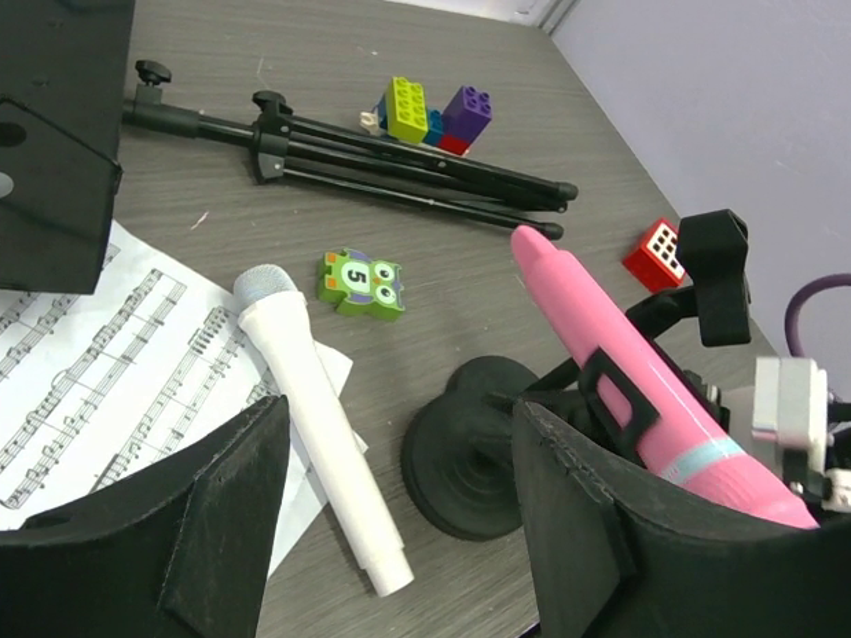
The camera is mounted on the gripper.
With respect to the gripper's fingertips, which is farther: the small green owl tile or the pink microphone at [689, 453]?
the small green owl tile
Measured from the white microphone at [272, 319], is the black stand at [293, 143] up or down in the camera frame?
up
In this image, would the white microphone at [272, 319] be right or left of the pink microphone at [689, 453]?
left
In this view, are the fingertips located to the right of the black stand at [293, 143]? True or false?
true
